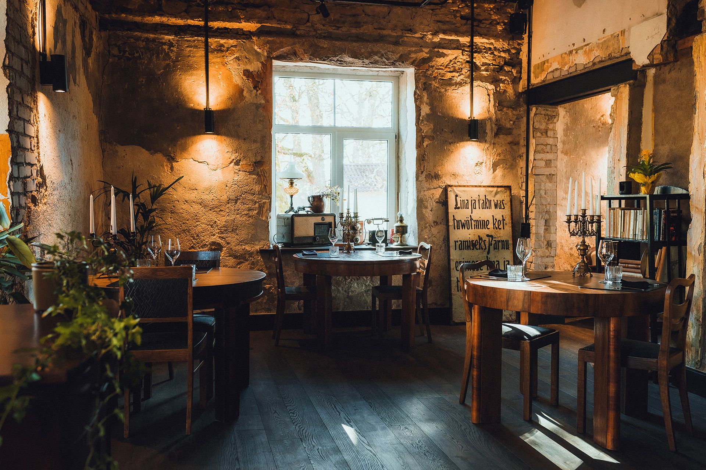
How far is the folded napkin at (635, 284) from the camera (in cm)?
289.3
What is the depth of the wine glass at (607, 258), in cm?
313.9
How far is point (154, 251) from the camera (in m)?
3.221
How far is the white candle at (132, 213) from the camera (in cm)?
306.4
